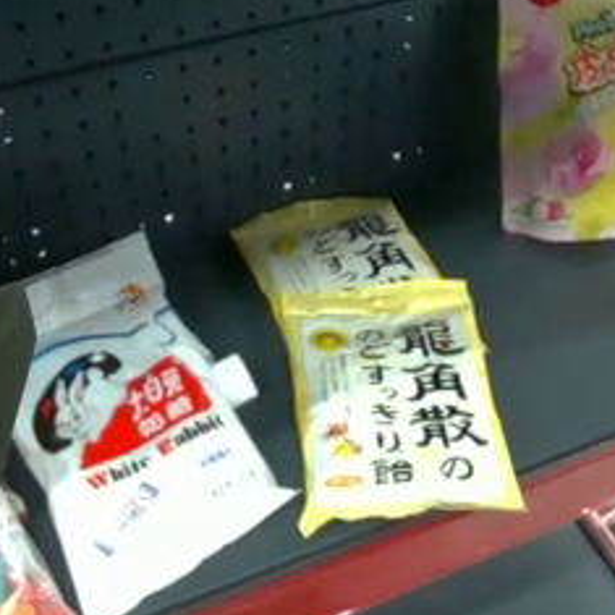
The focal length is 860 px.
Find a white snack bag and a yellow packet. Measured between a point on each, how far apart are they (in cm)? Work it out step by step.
White snack bag: at (145, 464), depth ≈ 49.4 cm
Yellow packet: at (396, 412), depth ≈ 53.2 cm
Offset in the image plane ≈ 15.1 cm
Depth offset = 53.2 - 49.4 = 3.8 cm
Straight-line distance = sqrt(offset in the image plane^2 + depth offset^2) = sqrt(15.1^2 + 3.8^2) = 15.6 cm
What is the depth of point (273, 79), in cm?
60.7
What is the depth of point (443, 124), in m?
0.688
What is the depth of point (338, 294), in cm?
60.9
